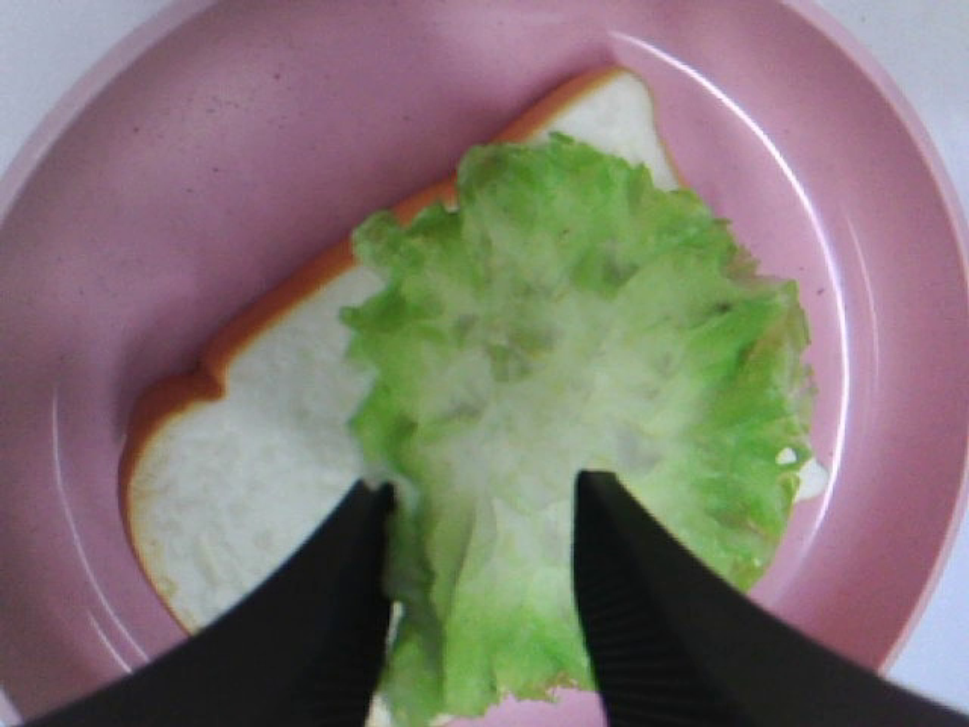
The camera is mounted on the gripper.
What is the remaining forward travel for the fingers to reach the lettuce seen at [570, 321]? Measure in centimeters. Approximately 0.8 centimeters.
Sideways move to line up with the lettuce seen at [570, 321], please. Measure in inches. It's 0.6 inches to the right.
